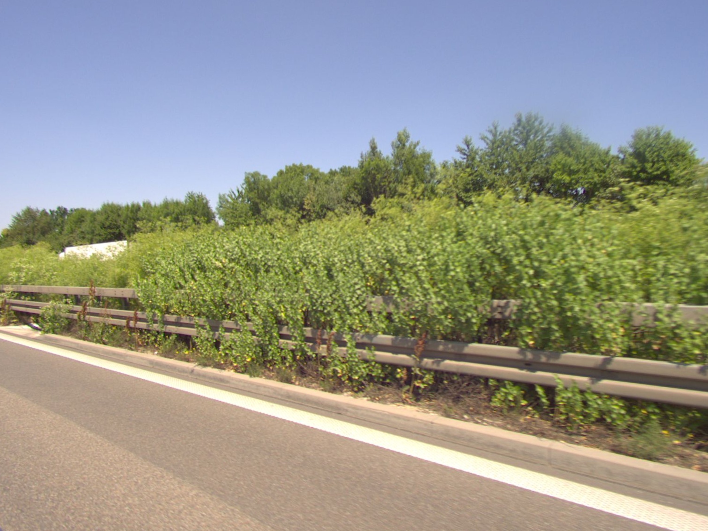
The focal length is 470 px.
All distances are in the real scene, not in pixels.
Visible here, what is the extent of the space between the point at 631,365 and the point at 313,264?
3.76m

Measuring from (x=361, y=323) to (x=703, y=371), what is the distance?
3066mm

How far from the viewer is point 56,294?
11.8 m

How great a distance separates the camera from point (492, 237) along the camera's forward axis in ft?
15.3

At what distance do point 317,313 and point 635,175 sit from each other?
2608 centimetres

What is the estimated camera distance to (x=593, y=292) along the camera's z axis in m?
4.01

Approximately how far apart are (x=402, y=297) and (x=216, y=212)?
51036mm

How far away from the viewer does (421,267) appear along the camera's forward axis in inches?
204

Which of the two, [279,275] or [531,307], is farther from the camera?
[279,275]

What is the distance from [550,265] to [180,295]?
19.5 ft

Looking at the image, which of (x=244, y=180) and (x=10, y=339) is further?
(x=244, y=180)

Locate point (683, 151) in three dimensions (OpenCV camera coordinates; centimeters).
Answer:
(1695, -569, 2497)

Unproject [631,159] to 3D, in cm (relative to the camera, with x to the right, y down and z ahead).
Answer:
(1517, -567, 2639)

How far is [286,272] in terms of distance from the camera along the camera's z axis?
21.0 feet

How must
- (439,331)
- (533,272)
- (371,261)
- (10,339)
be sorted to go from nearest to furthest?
1. (533,272)
2. (439,331)
3. (371,261)
4. (10,339)

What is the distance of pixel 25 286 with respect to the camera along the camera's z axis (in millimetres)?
13861

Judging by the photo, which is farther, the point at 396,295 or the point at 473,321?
the point at 396,295

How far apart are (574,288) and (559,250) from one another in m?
0.43

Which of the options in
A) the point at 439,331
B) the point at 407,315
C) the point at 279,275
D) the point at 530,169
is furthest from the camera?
the point at 530,169

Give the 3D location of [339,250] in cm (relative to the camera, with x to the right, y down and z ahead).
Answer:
(-20, -19, 618)

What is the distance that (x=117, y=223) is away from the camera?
6740 cm

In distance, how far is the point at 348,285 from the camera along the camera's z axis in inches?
225

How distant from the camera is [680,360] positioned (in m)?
3.87
